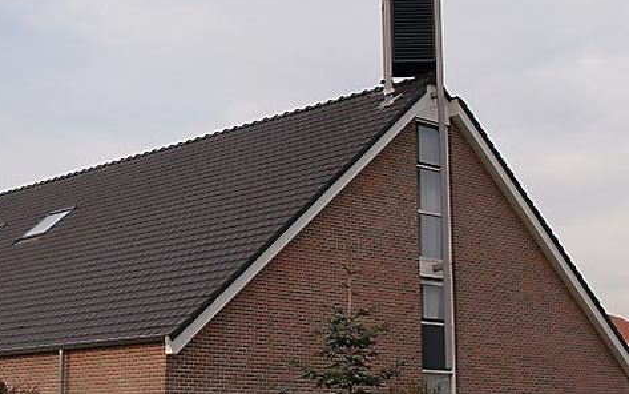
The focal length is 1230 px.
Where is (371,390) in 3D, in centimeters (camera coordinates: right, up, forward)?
(99, -338, 2188)

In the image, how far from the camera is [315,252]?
71.8 feet

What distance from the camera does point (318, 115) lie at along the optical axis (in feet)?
84.0

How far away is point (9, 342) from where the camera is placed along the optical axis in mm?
23385

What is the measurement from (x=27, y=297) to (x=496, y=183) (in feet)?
32.8

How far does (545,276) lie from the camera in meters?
26.8

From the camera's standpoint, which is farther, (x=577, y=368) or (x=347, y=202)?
(x=577, y=368)

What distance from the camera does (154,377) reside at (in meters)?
19.3

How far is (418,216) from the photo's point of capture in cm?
2417

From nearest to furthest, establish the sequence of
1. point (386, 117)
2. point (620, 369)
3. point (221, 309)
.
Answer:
point (221, 309) < point (386, 117) < point (620, 369)

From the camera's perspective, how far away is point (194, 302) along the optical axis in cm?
1978

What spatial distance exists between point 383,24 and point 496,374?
738 cm

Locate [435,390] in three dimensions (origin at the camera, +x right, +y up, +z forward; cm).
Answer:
(205, -329, 2134)

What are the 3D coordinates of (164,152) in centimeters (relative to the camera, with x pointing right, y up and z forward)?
(-357, 105, 2912)

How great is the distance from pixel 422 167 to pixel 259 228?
4603 mm

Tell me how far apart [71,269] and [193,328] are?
6.46m

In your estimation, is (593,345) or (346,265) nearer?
(346,265)

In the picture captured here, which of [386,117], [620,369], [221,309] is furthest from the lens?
[620,369]

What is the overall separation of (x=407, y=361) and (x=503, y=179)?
16.2 ft

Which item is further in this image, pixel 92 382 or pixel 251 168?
pixel 251 168

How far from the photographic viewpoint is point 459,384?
2398cm

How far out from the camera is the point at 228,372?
20038 millimetres

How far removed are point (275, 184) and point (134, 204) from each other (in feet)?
15.9
